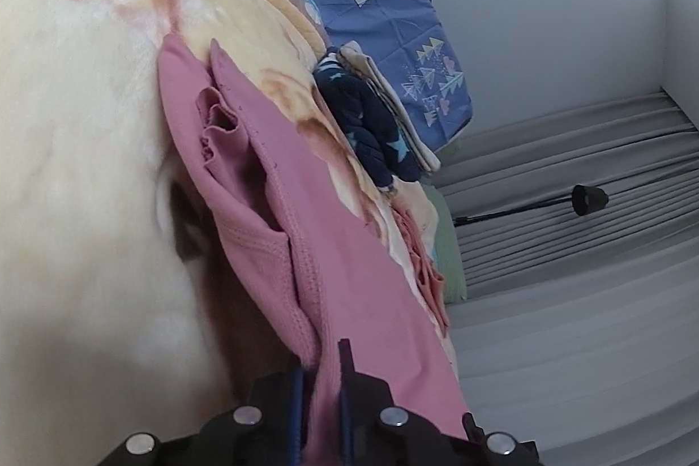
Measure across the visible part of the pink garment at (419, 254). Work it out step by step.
True span ≈ 28.2 cm
Opposite edges: (400, 205), (448, 326)
Apparent span = √((448 - 400)² + (326 - 205)²) = 130 px
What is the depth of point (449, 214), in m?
1.462
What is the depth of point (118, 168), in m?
0.133
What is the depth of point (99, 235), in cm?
11.8
